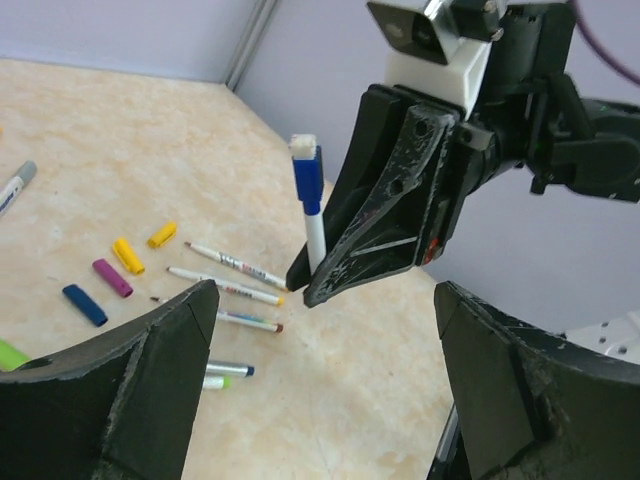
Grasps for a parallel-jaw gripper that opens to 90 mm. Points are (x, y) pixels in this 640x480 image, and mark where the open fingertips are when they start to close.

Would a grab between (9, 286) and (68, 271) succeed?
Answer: No

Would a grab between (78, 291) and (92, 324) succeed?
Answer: No

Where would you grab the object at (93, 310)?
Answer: [[65, 318], [103, 298]]

